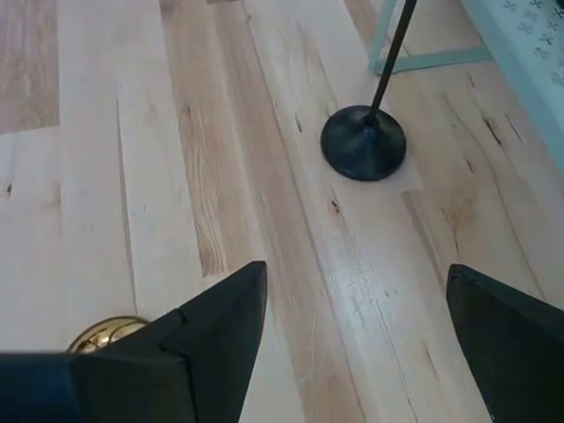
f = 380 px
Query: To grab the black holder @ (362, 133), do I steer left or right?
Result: The side of the gripper that the black holder @ (362, 133) is on is the right.
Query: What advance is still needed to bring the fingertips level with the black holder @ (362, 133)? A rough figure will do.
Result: Ignoring sideways offset, the black holder @ (362, 133) is ahead of the fingertips along the gripper's axis by 19 centimeters.
